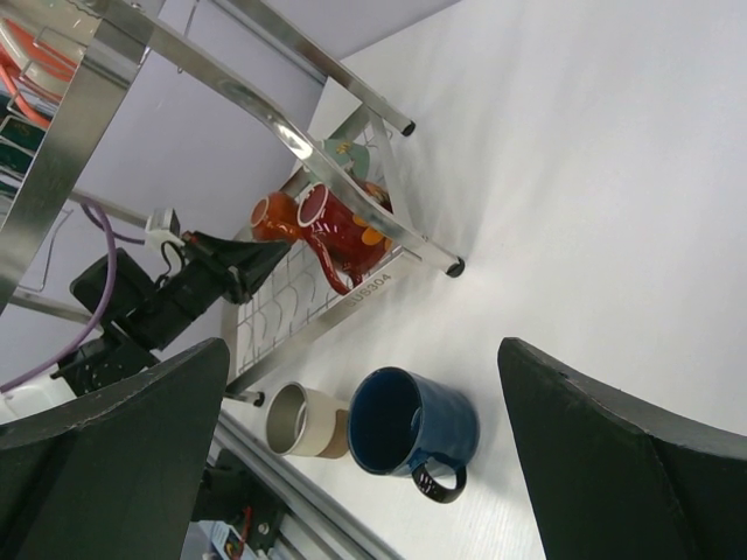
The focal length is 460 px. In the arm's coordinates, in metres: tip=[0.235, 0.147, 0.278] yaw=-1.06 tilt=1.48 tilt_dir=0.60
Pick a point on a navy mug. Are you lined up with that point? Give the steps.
Navy mug: pixel (409, 420)
Going straight down, the gripper lands at: (643, 463)
Error right in the picture ≈ -0.196 m
Error up in the picture ≈ 0.067 m
Picture right, in the arm's axes = (cos(yaw), sin(yaw)) = (cos(-1.06), sin(-1.06)) = (0.489, -0.872)
Picture up, in the arm's axes = (-sin(yaw), cos(yaw)) = (0.872, 0.489)
Move = error right * picture right + error up * picture up = -0.196 * (0.489, -0.872) + 0.067 * (0.872, 0.489) = (-0.037, 0.204) m
Goal = tip + move = (0.235, 0.147) + (-0.037, 0.204) = (0.198, 0.351) m
Length of the move = sqrt((-0.037)^2 + 0.204^2) = 0.207 m
Lined up (within 0.02 m)? 0.207 >= 0.02, so no
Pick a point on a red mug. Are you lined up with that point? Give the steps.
Red mug: pixel (343, 242)
Going straight down, the gripper lands at: (643, 463)
Error right in the picture ≈ -0.200 m
Error up in the picture ≈ 0.243 m
Picture right, in the arm's axes = (cos(yaw), sin(yaw)) = (cos(-1.06), sin(-1.06)) = (0.489, -0.872)
Picture up, in the arm's axes = (-sin(yaw), cos(yaw)) = (0.872, 0.489)
Move = error right * picture right + error up * picture up = -0.200 * (0.489, -0.872) + 0.243 * (0.872, 0.489) = (0.114, 0.293) m
Goal = tip + move = (0.235, 0.147) + (0.114, 0.293) = (0.349, 0.440) m
Length of the move = sqrt(0.114^2 + 0.293^2) = 0.314 m
Lined up (within 0.02 m)? 0.314 >= 0.02, so no
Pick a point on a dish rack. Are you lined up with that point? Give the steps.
Dish rack: pixel (131, 32)
Going straight down, the gripper lands at: (643, 463)
Error right in the picture ≈ -0.141 m
Error up in the picture ≈ 0.254 m
Picture right, in the arm's axes = (cos(yaw), sin(yaw)) = (cos(-1.06), sin(-1.06)) = (0.489, -0.872)
Picture up, in the arm's axes = (-sin(yaw), cos(yaw)) = (0.872, 0.489)
Move = error right * picture right + error up * picture up = -0.141 * (0.489, -0.872) + 0.254 * (0.872, 0.489) = (0.153, 0.247) m
Goal = tip + move = (0.235, 0.147) + (0.153, 0.247) = (0.388, 0.394) m
Length of the move = sqrt(0.153^2 + 0.247^2) = 0.291 m
Lined up (within 0.02 m)? 0.291 >= 0.02, so no
